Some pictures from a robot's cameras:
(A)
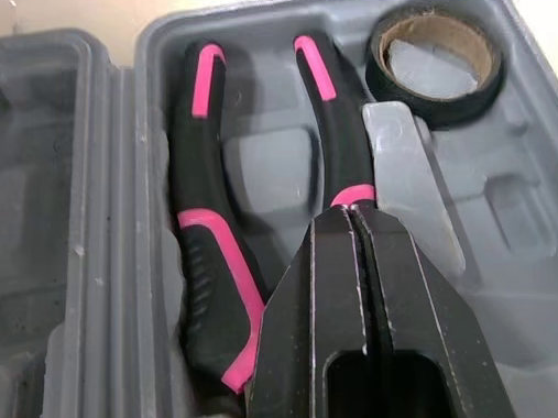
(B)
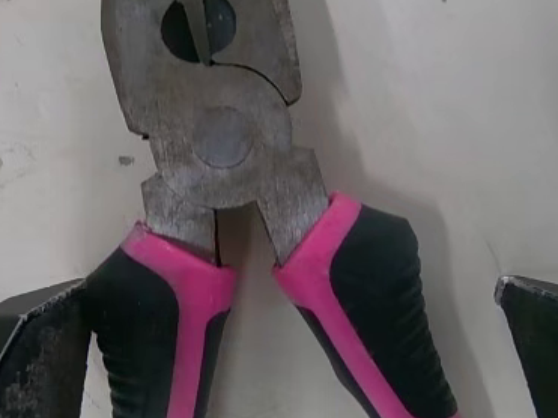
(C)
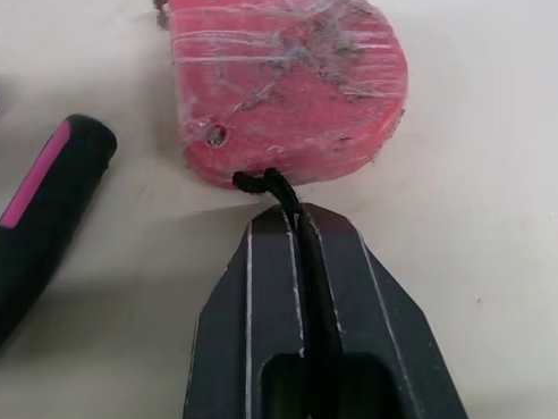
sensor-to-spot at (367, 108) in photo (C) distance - 4.0 inches.
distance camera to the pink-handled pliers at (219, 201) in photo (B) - 3.5 inches.
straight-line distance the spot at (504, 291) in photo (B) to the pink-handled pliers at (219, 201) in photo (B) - 2.0 inches.
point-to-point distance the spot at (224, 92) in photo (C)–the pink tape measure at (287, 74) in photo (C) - 0.6 inches.
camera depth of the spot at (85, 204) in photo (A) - 3.8 inches.
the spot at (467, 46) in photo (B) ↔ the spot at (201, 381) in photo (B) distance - 2.9 inches.
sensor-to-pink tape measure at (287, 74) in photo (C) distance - 4.1 inches.
